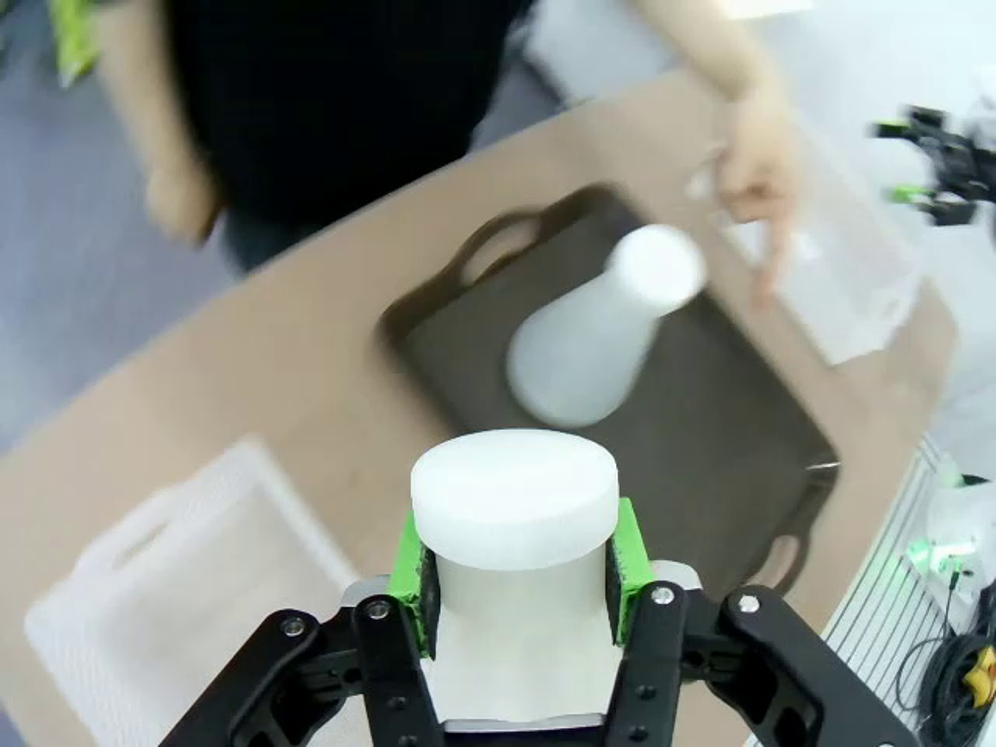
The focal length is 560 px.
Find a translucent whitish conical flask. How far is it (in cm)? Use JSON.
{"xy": [579, 350], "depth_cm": 38.5}
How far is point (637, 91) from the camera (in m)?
0.651
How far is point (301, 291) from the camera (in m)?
0.453
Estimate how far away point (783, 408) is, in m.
0.513
